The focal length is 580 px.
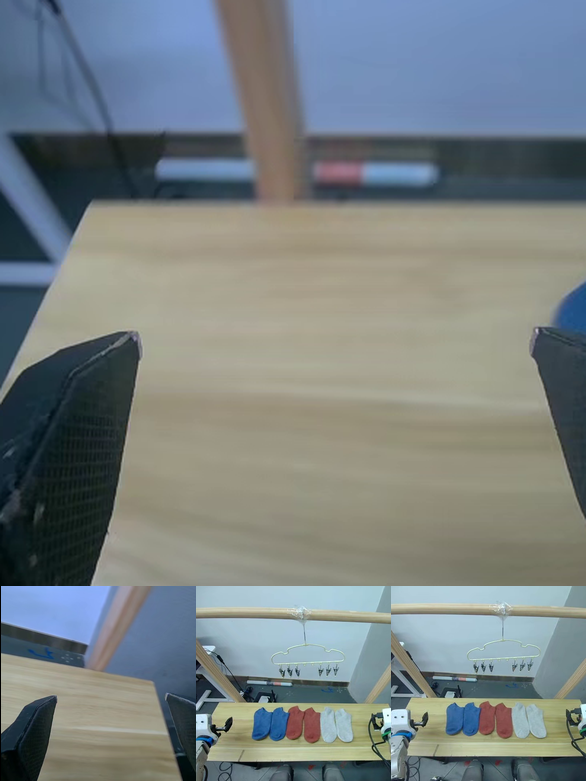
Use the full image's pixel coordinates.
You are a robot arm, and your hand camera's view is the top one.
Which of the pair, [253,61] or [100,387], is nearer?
[100,387]

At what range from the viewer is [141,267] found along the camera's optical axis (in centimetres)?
28.6

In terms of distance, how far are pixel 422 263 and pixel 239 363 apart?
9.4cm

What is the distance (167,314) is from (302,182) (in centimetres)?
9.7

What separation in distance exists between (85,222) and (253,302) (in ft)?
0.389

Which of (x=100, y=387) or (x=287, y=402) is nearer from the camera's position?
(x=100, y=387)

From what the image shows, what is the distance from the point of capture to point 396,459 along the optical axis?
0.206 metres

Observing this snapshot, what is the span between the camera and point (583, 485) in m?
0.088

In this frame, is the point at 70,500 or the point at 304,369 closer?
the point at 70,500

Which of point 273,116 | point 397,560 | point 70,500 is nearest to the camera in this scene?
point 70,500

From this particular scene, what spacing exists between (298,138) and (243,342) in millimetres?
105

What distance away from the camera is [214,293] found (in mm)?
269

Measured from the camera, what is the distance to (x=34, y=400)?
71mm

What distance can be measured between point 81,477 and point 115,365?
0.82 inches

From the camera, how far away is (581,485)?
0.089 m

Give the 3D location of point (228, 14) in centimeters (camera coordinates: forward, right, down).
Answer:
(22.1, -2.6, -10.8)

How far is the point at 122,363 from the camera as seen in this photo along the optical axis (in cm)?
9.4

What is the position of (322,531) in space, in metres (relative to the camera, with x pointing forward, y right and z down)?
(0.195, 0.009, 0.081)

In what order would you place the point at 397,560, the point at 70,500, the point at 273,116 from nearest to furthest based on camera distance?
1. the point at 70,500
2. the point at 397,560
3. the point at 273,116

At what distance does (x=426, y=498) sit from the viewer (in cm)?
19.6

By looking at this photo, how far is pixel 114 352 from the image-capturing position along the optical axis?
0.090m

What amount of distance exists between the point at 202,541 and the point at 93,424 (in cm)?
13.6

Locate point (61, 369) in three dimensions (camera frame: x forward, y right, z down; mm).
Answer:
(79, -32, 11)
